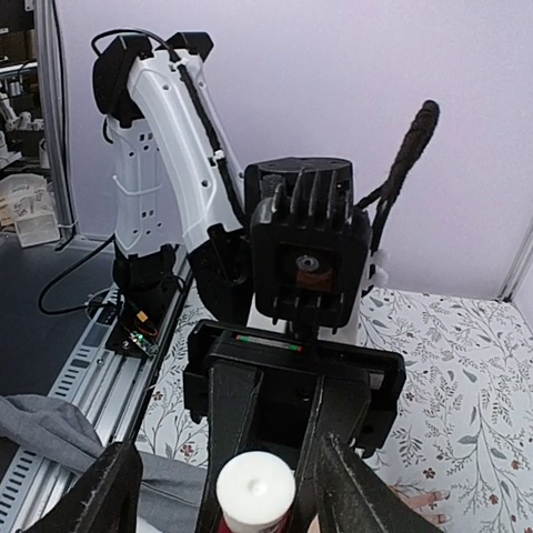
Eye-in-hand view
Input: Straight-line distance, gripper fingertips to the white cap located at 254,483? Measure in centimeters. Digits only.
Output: 3.2
